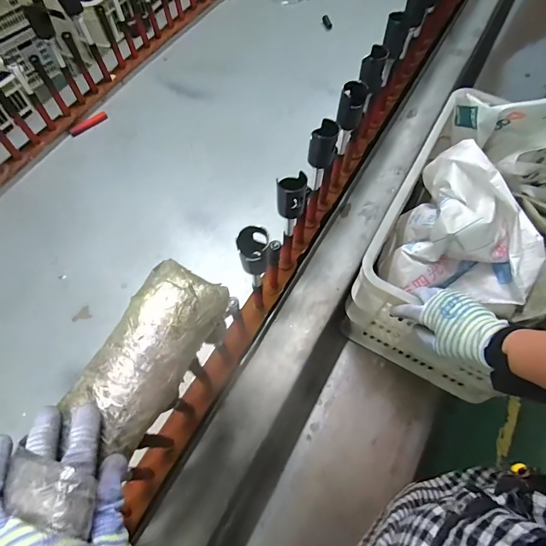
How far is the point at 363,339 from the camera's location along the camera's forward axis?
0.838m

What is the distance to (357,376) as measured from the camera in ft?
2.704

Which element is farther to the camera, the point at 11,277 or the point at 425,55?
the point at 425,55

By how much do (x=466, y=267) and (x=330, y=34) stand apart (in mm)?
916

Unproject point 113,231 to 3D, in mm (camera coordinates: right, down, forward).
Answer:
(-349, -90, 794)

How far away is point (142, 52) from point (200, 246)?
72.4 centimetres

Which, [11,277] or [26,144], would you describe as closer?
[11,277]

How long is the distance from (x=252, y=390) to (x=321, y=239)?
33.7cm

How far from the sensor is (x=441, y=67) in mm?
1127

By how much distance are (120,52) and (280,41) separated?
497mm

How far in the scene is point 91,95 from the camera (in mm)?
961

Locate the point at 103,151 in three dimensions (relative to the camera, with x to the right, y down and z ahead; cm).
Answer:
(-41.9, -30.2, 89.8)

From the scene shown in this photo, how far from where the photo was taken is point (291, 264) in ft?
2.339

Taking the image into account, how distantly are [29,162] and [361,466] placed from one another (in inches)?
40.02

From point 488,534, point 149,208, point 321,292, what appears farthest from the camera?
point 149,208

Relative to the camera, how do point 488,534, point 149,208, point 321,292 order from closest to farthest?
1. point 488,534
2. point 321,292
3. point 149,208

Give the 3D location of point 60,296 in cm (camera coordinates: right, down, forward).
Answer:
(-41.6, 4.5, 71.1)

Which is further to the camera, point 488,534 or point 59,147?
point 59,147

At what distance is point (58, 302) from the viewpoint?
70.6 cm

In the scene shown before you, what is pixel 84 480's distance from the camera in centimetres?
23.5

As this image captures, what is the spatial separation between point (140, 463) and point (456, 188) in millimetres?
667

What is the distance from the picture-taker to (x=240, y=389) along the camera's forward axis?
24.80 inches

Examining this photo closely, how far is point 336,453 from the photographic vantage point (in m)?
0.751
